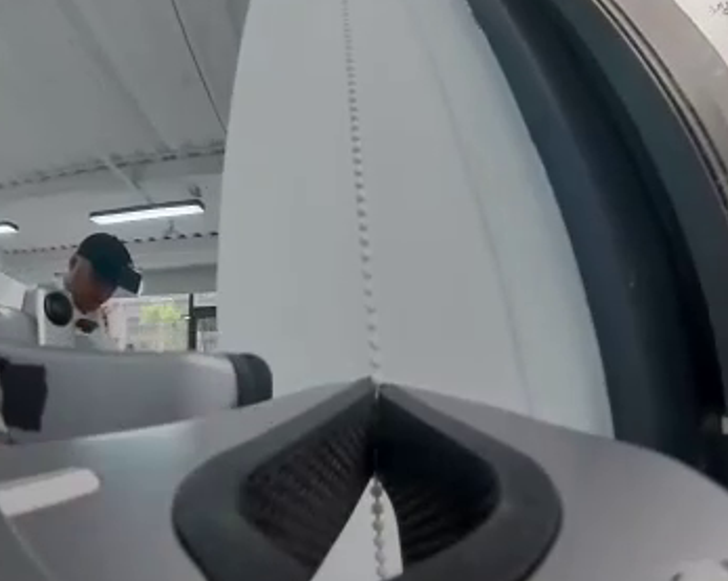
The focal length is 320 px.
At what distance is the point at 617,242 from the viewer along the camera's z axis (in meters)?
0.167

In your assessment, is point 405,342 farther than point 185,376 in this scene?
Yes

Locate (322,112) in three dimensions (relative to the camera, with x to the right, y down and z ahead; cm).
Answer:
(-3.0, -12.3, 19.6)

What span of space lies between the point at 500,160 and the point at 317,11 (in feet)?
0.713

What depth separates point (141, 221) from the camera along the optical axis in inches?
118.52

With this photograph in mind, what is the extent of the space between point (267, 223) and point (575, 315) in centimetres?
20.2

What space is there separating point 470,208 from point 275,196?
0.404ft

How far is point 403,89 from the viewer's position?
0.207 m

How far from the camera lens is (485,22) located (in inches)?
8.89

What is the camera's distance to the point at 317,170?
187 mm

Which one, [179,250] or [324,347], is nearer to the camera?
[324,347]

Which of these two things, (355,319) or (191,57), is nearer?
(355,319)

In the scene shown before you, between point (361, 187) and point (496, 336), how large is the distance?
121 mm

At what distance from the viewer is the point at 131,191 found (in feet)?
8.170

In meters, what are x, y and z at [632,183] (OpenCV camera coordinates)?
(0.183, -0.066, 0.166)

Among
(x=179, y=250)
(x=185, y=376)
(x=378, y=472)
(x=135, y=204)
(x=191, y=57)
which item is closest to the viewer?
(x=185, y=376)

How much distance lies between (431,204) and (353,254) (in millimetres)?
60

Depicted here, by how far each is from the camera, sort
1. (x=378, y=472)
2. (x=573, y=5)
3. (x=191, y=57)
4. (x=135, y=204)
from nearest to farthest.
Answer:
(x=378, y=472), (x=573, y=5), (x=191, y=57), (x=135, y=204)

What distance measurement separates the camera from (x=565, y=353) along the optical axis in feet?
0.584

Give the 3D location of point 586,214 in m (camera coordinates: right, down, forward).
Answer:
(0.150, -0.046, 0.181)

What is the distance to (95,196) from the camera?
7.912 feet

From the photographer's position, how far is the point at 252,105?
19.2 cm
